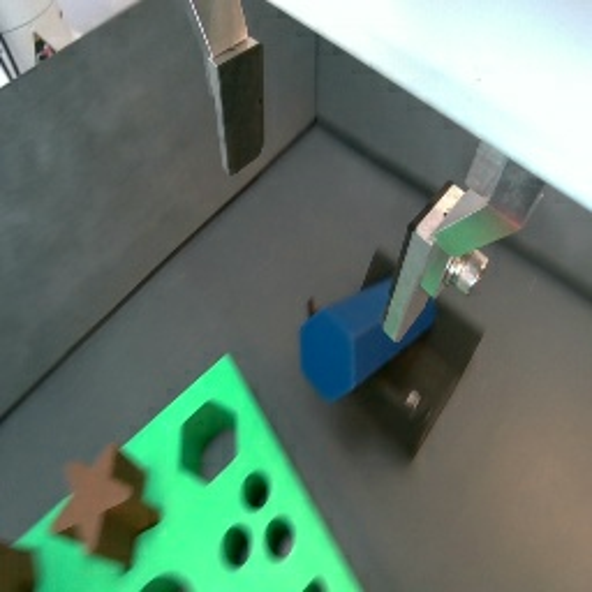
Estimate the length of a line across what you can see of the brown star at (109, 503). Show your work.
Real size ≈ 6.3 cm
Edges: (67, 478), (148, 527)
Size in pixels = √((148 - 67)² + (527 - 478)²) = 95 px
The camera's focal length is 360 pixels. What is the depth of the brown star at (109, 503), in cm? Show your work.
Distance from the camera = focal length × real size / size in pixels = 360 × 6.3 / 95 = 23.9 cm
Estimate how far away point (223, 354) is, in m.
0.392
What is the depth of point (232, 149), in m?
0.151
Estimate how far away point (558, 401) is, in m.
0.326
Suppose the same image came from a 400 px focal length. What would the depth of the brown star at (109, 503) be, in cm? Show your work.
Distance from the camera = focal length × real size / size in pixels = 400 × 6.3 / 95 = 26.5 cm
